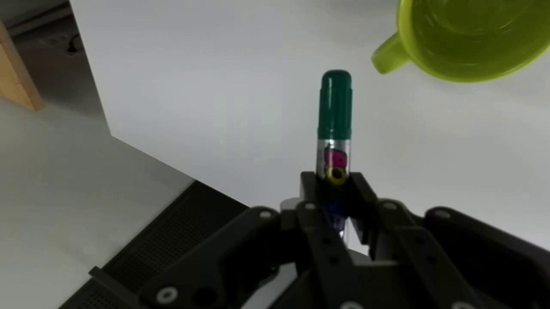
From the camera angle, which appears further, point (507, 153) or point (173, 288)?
point (507, 153)

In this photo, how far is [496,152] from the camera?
310mm

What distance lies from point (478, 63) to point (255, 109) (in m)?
0.280

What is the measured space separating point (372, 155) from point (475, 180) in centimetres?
11.0

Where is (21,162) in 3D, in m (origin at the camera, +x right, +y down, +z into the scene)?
(-0.746, 0.020, 0.921)

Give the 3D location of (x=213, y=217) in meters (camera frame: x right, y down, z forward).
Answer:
(-0.195, 0.190, 0.967)

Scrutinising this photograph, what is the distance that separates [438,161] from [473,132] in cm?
4.9

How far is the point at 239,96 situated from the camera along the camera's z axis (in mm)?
437

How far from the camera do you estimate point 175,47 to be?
44.5 cm

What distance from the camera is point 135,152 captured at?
1.048 m

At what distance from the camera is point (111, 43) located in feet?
1.672

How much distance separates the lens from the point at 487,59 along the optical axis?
0.697ft

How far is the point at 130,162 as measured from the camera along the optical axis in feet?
3.330

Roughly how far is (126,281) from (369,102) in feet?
2.450

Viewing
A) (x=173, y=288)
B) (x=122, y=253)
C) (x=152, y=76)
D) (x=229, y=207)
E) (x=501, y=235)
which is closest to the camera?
(x=173, y=288)

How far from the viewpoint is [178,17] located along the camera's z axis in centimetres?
41.0

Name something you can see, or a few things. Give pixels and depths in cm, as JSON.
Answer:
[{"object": "marker", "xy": [336, 107], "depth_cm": 15.6}, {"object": "mug", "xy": [473, 42], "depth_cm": 25.3}]

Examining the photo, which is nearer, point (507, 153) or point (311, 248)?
point (311, 248)
